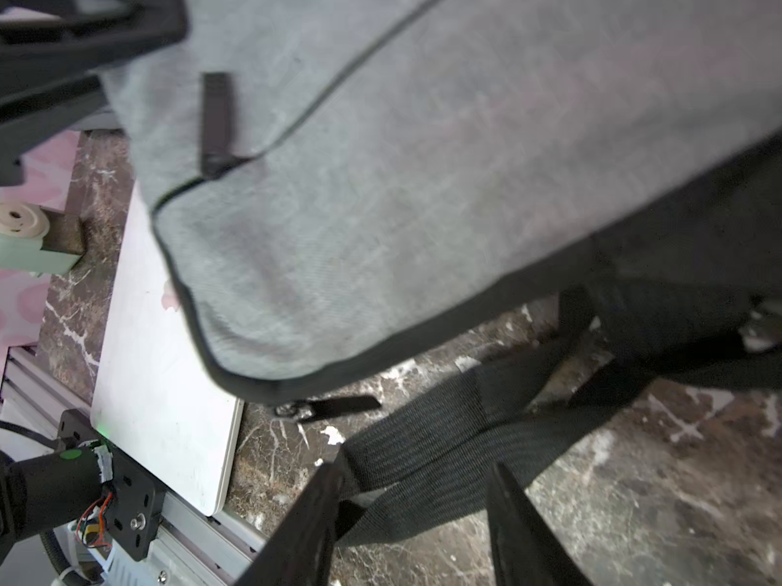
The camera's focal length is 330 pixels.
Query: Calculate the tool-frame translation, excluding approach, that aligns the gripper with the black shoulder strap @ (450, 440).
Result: You'd move 2.3 centimetres right and 6.8 centimetres down.
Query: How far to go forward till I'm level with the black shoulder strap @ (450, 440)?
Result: 7.2 centimetres along the approach axis.
